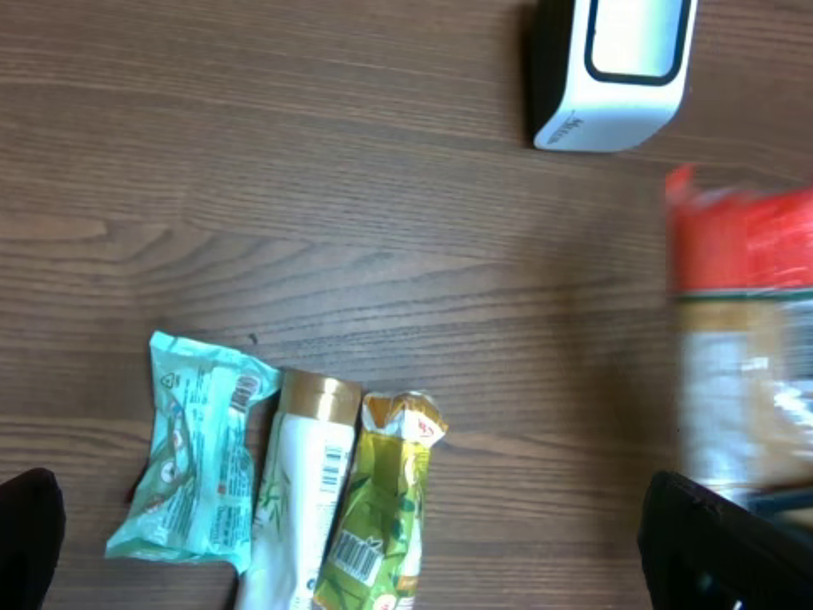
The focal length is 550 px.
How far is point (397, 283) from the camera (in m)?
0.377
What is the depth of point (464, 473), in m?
0.373
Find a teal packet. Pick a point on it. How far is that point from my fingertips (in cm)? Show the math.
Where the fingertips would meet: pixel (337, 501), depth: about 9.5 cm
Teal packet: pixel (192, 509), depth: about 30.5 cm
Ahead = object depth - fingertip depth = 30.5 - 9.5 = 21.0 cm
Right of the fingertips: about -8.3 cm
Down from the fingertips: about 7.9 cm
Distance = sqrt(ahead^2 + right^2 + down^2) = sqrt(21.0^2 + (-8.3)^2 + 7.9^2) = 23.9 cm
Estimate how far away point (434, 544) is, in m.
0.364
